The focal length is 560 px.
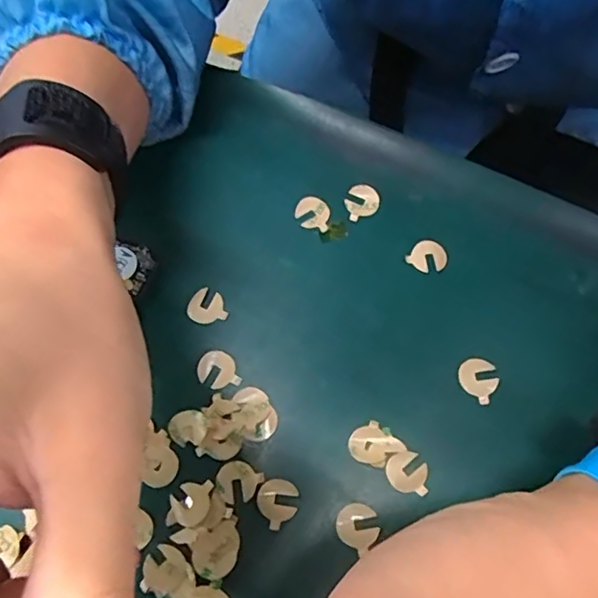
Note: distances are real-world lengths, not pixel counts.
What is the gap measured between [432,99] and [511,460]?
0.317 m

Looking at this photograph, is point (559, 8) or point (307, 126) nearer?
point (559, 8)

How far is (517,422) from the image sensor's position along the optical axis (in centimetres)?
25.1

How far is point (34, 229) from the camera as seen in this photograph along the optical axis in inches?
6.23

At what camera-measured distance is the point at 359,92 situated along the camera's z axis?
1.630 feet

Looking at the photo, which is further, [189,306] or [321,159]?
[321,159]

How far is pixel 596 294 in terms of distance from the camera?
275mm

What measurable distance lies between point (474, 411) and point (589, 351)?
0.209 ft

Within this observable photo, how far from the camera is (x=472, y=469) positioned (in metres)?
0.243

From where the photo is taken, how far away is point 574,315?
0.893ft

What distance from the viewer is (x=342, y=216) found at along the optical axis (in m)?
0.293

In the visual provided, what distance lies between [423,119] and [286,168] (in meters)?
0.218

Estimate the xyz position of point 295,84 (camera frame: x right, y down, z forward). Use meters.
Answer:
(-0.003, -0.196, 0.512)

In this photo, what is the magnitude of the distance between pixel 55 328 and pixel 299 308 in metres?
0.153

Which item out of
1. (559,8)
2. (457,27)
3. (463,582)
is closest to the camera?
(463,582)

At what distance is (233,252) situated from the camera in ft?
0.932

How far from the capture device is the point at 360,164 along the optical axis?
30.3 cm

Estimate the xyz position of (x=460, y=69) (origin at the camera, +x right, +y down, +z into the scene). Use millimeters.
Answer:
(100, -142, 348)

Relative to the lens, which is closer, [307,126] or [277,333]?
[277,333]

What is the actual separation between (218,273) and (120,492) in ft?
0.532

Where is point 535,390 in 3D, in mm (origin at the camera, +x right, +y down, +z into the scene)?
(108, 42, 256)

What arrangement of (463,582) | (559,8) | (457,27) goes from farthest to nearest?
1. (457,27)
2. (559,8)
3. (463,582)

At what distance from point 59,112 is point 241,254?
0.384 feet
